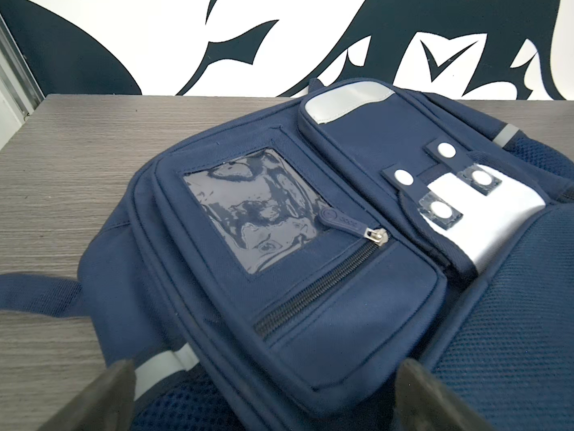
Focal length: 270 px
Distance of the bag at pixel (326,285) from the gripper fingertips? Use a full sentence.
The bag at pixel (326,285) sits 6.2 cm from the gripper's fingertips.
